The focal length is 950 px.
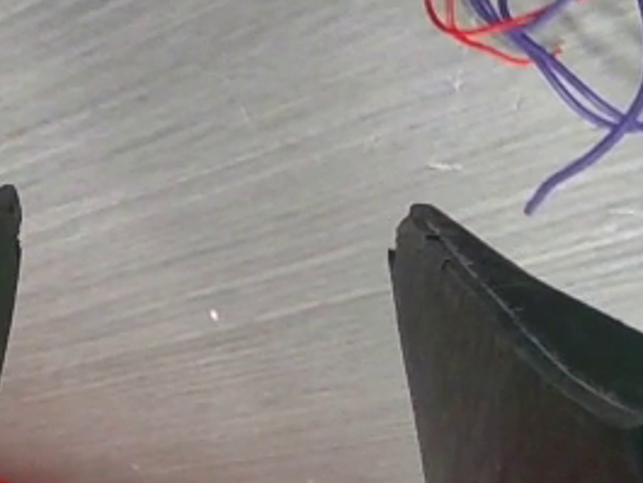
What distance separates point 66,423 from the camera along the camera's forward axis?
14.23 inches

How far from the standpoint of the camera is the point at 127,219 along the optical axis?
292 mm

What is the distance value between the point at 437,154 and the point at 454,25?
1.46 inches

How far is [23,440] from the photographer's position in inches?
14.83

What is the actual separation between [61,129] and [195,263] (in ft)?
0.189

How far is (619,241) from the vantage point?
0.815 ft

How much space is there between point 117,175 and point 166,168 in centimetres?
1.7

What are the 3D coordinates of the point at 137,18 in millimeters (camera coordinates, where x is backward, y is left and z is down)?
(-248, 50, -60)

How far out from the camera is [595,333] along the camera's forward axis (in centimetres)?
9.7

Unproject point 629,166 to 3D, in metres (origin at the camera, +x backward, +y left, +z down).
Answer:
(-0.235, -0.073, -0.019)

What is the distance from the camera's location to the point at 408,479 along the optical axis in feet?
1.058

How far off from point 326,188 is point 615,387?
7.30 inches

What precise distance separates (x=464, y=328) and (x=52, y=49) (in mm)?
188

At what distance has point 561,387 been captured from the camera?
83 millimetres

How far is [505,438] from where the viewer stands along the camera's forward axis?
0.097m

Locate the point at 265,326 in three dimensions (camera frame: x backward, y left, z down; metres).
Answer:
(-0.301, 0.018, 0.026)

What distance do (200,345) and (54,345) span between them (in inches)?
2.33

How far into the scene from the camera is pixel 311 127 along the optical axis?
253mm
